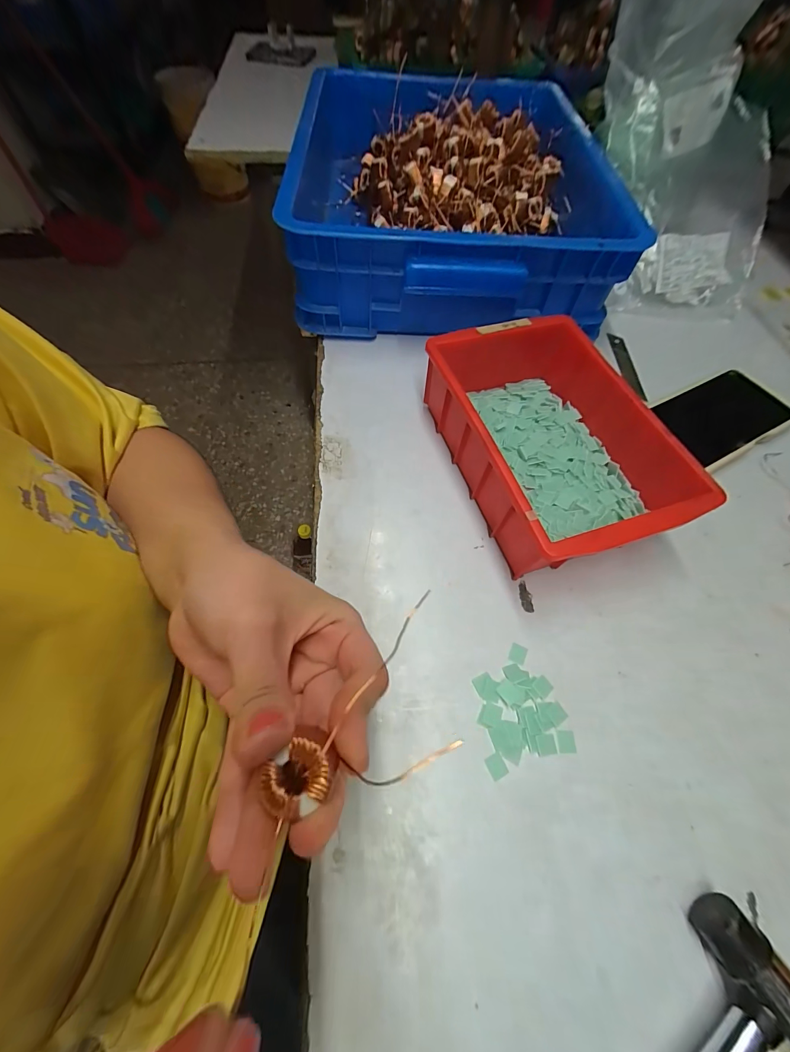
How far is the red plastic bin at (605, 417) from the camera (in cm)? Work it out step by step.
Edge pixels: (506, 321), (622, 546)
Actual span ≈ 19.6 cm
Span in the image = √((622 - 506)² + (546 - 321)²) = 253 px
Focal length ≈ 360 px
Distance = focal length · actual span / span in the image = 360 · 19.6 / 253 = 27.9 cm
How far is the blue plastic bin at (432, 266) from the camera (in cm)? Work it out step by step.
Edge pixels: (272, 215), (643, 215)
Actual span ≈ 44.2 cm
Span in the image = 643 - 272 = 371 px
Distance = focal length · actual span / span in the image = 360 · 44.2 / 371 = 42.9 cm
